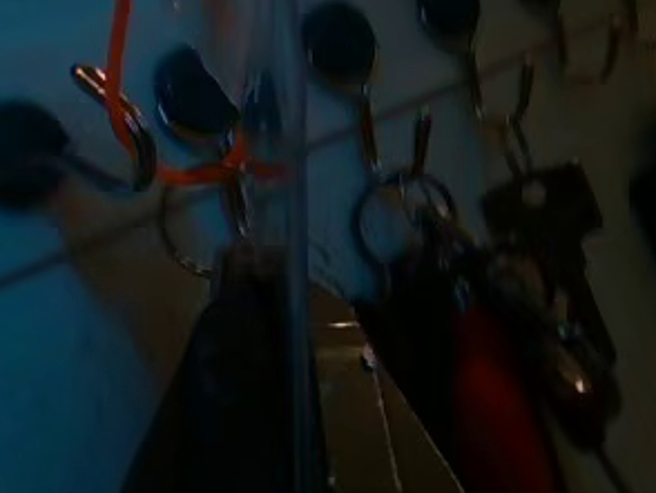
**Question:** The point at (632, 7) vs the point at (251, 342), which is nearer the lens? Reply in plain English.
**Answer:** The point at (251, 342), by the look of it.

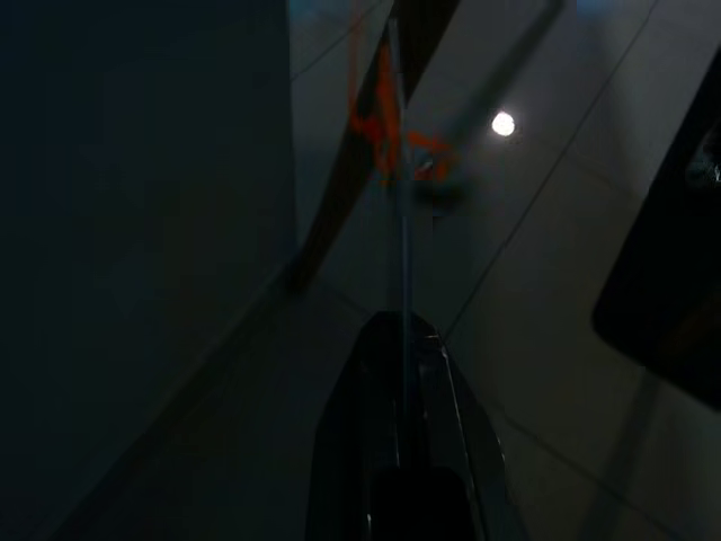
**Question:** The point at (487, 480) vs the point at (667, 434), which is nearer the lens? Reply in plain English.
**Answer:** The point at (487, 480), by the look of it.

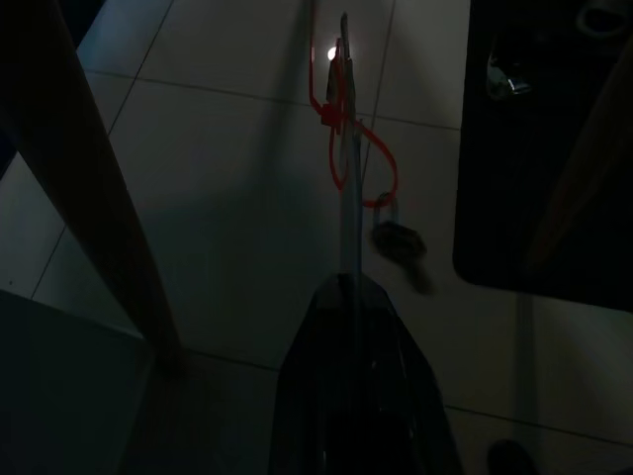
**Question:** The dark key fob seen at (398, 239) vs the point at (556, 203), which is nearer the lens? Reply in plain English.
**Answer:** The point at (556, 203), by the look of it.

